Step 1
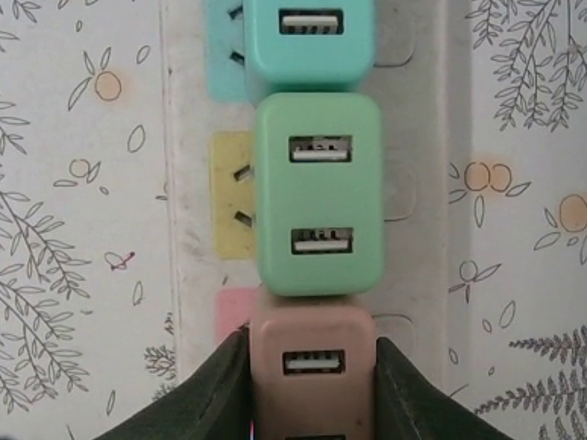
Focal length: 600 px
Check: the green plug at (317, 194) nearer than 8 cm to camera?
no
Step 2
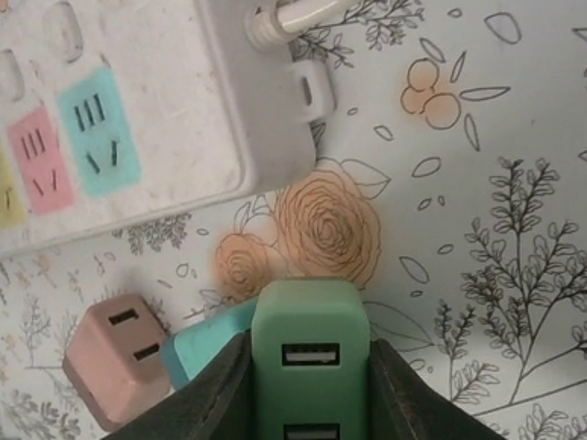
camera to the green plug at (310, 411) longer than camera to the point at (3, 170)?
no
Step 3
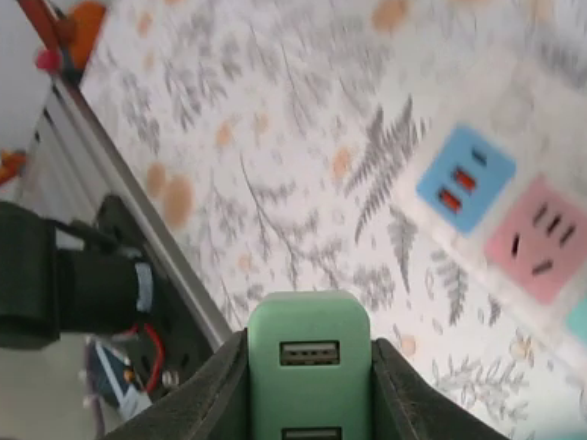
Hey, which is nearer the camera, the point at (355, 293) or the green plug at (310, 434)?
green plug at (310, 434)
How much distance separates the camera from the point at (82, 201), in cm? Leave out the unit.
58.1
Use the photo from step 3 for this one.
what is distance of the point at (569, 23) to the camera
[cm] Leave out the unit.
24.7
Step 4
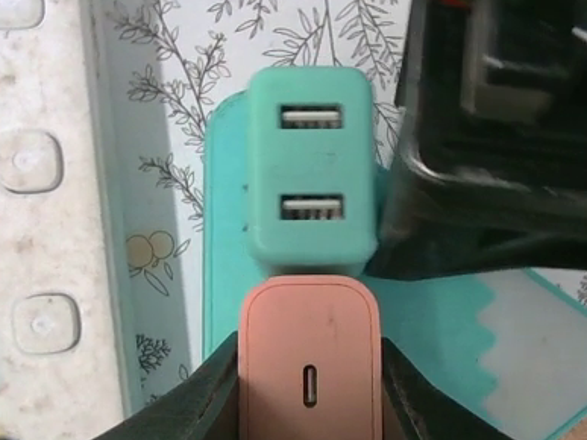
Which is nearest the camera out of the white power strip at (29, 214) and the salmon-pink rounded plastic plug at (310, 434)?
salmon-pink rounded plastic plug
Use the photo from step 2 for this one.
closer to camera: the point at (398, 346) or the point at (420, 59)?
point at (420, 59)
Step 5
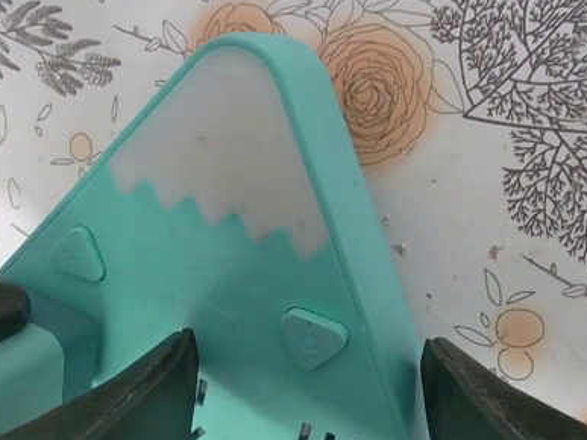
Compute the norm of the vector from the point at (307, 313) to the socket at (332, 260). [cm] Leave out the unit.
1.4
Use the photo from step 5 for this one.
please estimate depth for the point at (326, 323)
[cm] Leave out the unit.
13.0
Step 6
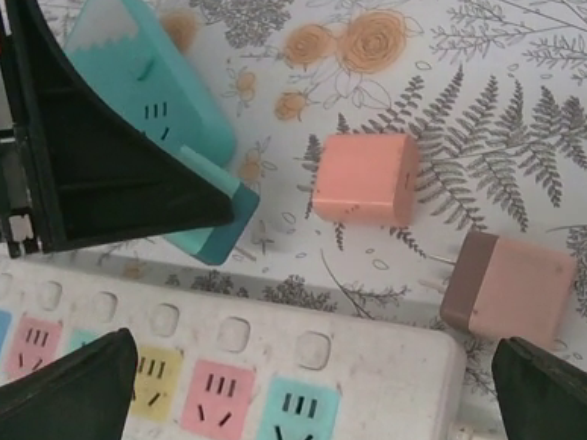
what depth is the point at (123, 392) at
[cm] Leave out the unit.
14.1
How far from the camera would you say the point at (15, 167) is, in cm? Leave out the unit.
22.8
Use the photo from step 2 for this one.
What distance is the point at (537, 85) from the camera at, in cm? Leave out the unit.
12.8
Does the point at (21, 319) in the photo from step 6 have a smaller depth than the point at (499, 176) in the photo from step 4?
no
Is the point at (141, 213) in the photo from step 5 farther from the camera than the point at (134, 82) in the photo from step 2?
no
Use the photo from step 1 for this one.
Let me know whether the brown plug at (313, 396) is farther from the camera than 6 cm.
yes
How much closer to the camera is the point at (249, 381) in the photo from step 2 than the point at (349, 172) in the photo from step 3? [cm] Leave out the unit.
20.6
